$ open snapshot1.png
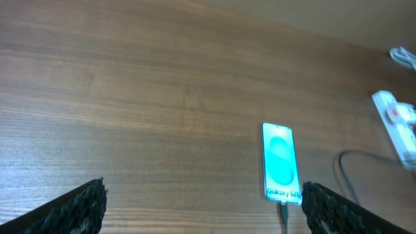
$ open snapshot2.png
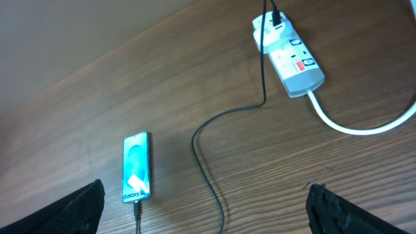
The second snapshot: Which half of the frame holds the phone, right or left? left
